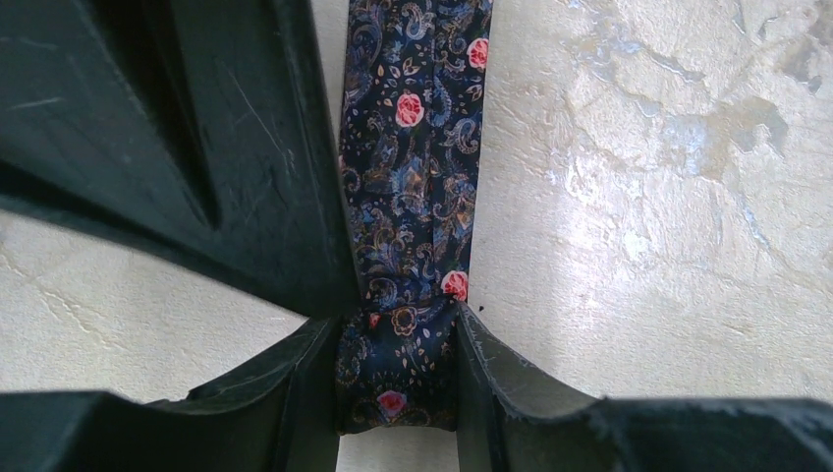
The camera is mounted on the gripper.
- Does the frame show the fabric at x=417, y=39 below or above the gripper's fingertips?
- above
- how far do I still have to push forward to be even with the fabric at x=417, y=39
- roughly 80 millimeters
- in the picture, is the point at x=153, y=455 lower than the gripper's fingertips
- yes
